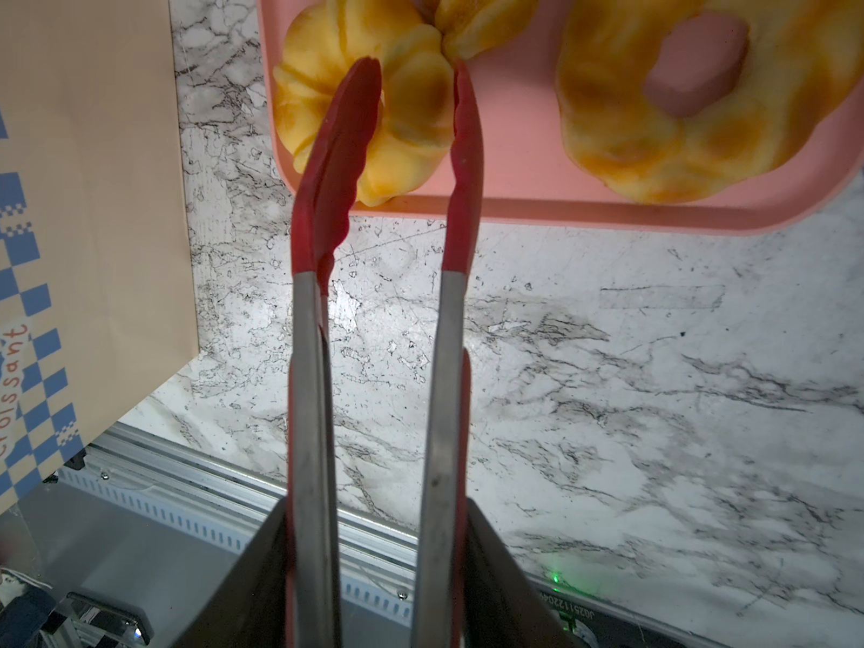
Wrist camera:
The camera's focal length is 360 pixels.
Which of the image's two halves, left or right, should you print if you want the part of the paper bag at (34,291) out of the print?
right
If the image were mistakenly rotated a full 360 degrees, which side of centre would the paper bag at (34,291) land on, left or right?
left
